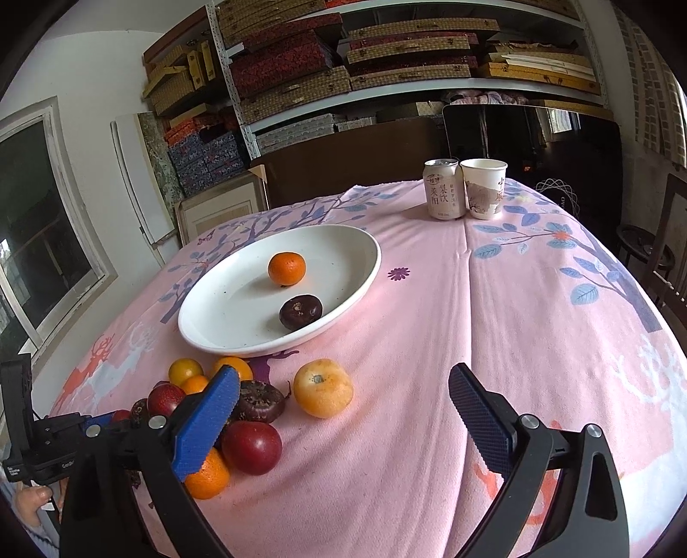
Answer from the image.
- What depth does the camera see the can at (445,189) at?
- 13.8 in
- Depth difference? the spot at (170,242) vs. the paper cup at (483,188).
- 40.1 in
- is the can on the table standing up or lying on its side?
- the can is standing upright.
- In this picture, how far from the camera is the spot at (395,253)?
- 13.2 in
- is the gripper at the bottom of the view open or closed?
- it's open, with its two fingers wide apart.
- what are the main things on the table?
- a white plate, fruit, a can and a paper cup
- Which has more distance from the camera: the yellow-orange fruit at (323,389) or the spot at (223,389)?
- the yellow-orange fruit at (323,389)
